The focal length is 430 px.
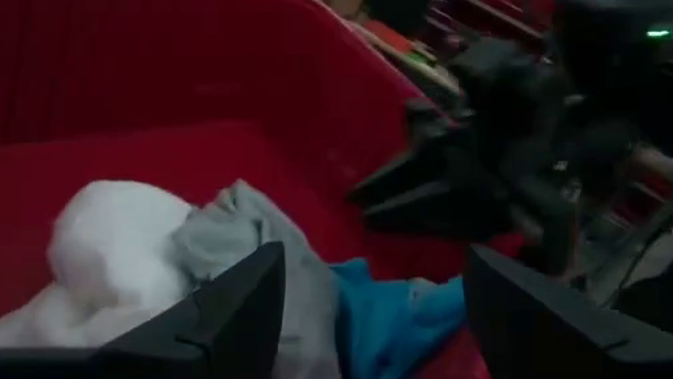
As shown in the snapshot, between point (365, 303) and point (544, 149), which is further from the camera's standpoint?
point (365, 303)

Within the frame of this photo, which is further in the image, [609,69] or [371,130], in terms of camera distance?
[371,130]

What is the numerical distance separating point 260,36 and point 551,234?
1.469ft

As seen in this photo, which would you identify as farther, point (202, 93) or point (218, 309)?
point (202, 93)

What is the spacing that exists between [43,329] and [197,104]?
37.4 centimetres

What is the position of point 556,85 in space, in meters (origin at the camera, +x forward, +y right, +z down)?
(0.255, 0.133, -0.062)

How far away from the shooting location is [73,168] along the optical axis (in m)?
0.418

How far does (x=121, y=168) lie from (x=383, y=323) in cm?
30.8

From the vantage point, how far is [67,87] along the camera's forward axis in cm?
40.9

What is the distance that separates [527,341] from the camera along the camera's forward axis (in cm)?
7.8

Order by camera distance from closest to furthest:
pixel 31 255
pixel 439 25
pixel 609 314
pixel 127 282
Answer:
pixel 609 314 → pixel 127 282 → pixel 31 255 → pixel 439 25

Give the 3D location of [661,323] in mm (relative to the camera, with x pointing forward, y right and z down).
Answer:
(529, 411, 170)

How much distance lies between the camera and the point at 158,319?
0.066 metres

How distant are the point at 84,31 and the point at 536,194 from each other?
0.398m

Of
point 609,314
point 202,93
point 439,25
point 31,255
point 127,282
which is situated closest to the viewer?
point 609,314

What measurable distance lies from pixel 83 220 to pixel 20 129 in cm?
21.0

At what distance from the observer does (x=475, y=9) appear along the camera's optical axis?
394.7 centimetres

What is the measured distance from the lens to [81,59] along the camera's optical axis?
1.320 feet

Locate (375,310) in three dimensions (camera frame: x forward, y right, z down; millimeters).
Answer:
(357, 33, 101)

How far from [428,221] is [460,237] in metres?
0.025

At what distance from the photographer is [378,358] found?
334 mm

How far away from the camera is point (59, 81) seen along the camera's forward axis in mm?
400

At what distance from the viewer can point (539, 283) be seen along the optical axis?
0.263 feet
